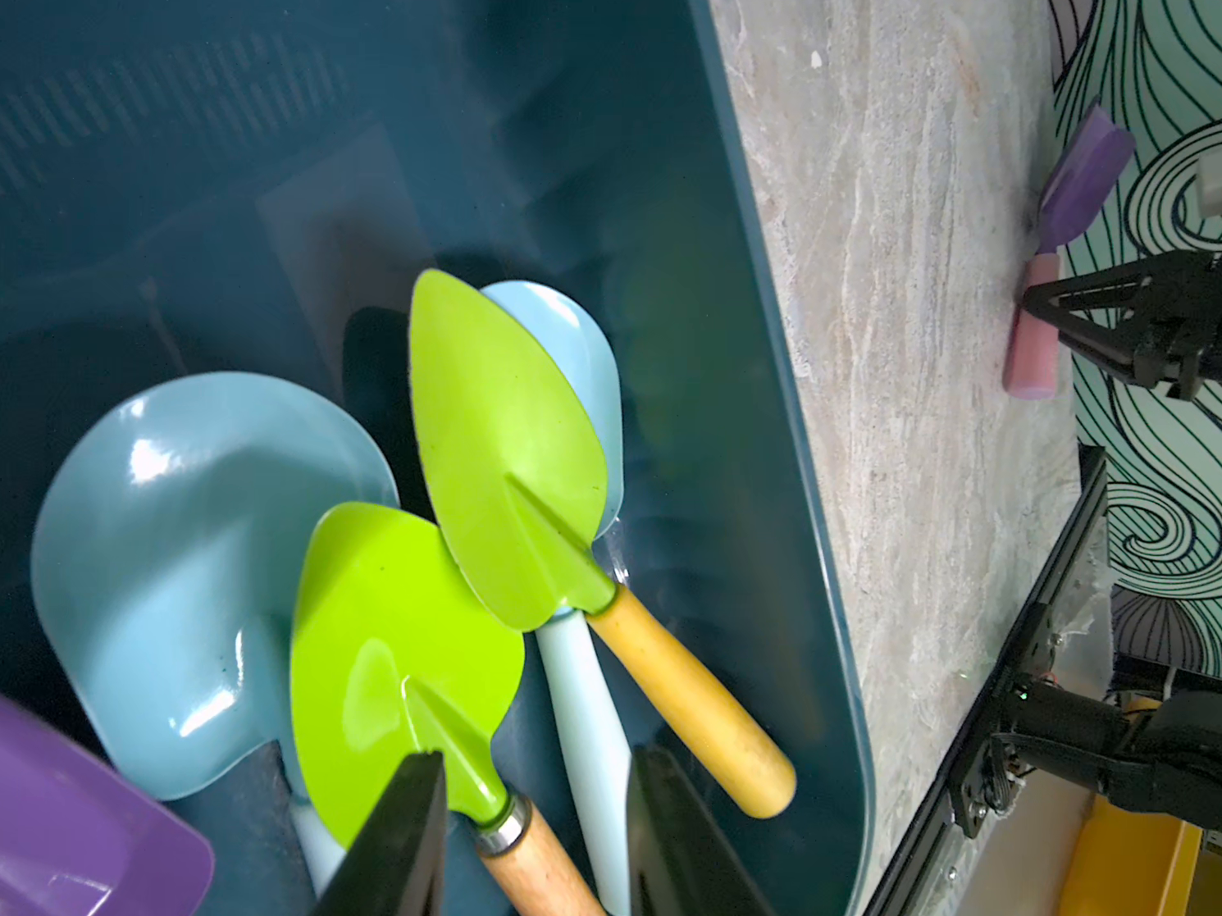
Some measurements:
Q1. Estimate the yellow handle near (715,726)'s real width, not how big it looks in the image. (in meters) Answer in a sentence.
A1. From the image, the width of the yellow handle near (715,726) is estimated at 0.022 meters.

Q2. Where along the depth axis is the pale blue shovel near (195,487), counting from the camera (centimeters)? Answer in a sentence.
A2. The estimated depth of the pale blue shovel near (195,487) from the camera is 11.8 centimeters.

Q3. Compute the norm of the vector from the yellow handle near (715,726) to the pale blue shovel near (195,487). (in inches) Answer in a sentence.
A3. The yellow handle near (715,726) and the pale blue shovel near (195,487) sit about 6.7 inches from each other.

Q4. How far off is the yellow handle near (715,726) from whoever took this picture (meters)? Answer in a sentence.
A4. The yellow handle near (715,726) sits 0.187 meters from the camera.

